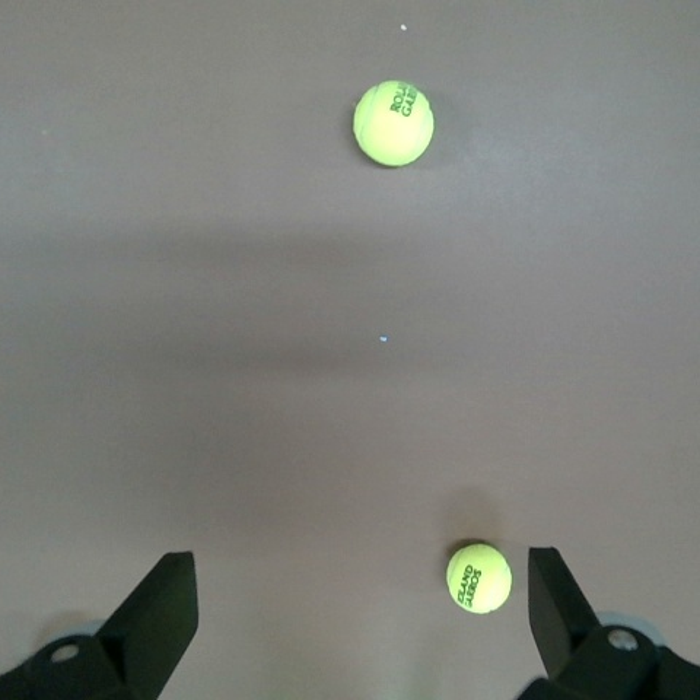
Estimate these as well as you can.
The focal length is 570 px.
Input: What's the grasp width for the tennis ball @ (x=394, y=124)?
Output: Close to 6.6 cm.
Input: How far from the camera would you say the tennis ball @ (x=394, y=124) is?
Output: Roughly 46.1 cm from the viewpoint.
